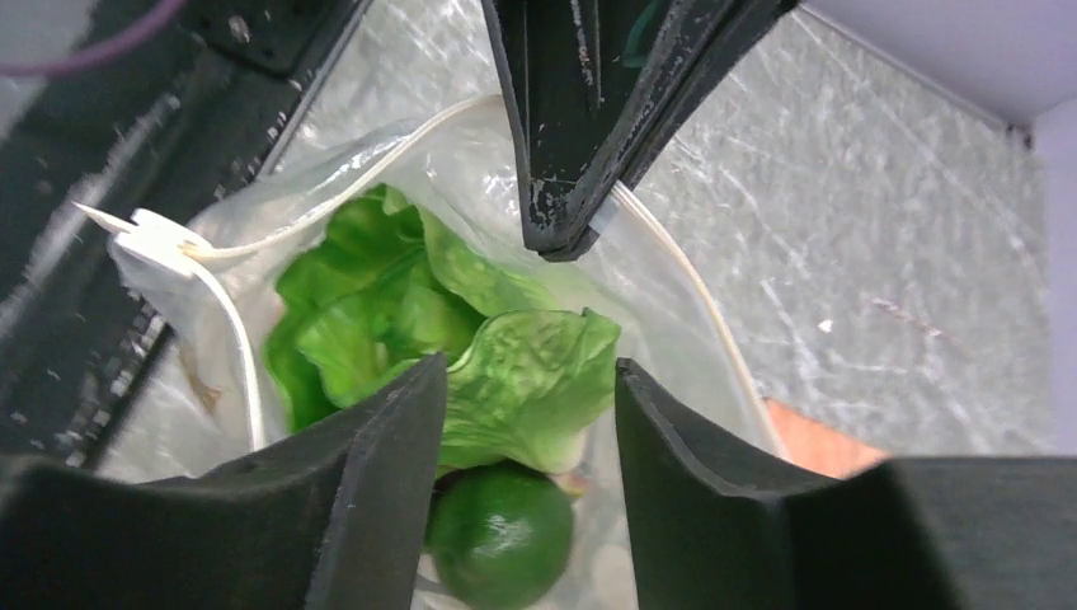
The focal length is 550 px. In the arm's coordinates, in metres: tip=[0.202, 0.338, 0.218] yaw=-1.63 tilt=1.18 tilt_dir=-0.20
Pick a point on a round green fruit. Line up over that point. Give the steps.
Round green fruit: at (498, 540)
Spot straight below the gripper: (488, 392)
Error right in the image ~ 0.016 m
Error up in the image ~ -0.054 m
Image right, in the arm's axes = (cos(yaw), sin(yaw)) = (cos(-1.63), sin(-1.63)) = (-0.059, -0.998)
Image up, in the arm's axes = (-sin(yaw), cos(yaw)) = (0.998, -0.059)
Move = error right * image right + error up * image up = 0.016 * (-0.059, -0.998) + (-0.054) * (0.998, -0.059) = (-0.055, -0.013) m
New position = tip + move = (0.202, 0.338) + (-0.055, -0.013) = (0.147, 0.325) m
Length of the move = sqrt((-0.055)**2 + (-0.013)**2) = 0.057 m
Lined up already (within 0.02 m)? 0.057 >= 0.02, so no
